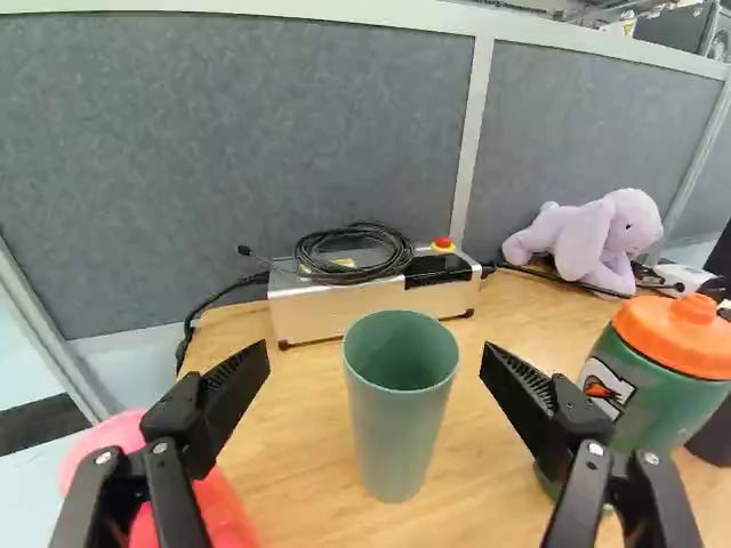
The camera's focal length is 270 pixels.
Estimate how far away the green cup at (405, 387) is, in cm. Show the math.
Actual size ≈ 17.5 cm
Edge pixels: (395, 311), (419, 490)
Size in pixels = sqrt((419 - 395)^2 + (490 - 311)^2) = 181 px
Depth = focal length * actual size / size in pixels = 270 * 17.5 / 181 = 26.1 cm
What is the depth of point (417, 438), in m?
0.200
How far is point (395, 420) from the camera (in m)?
0.184
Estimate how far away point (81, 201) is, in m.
0.432
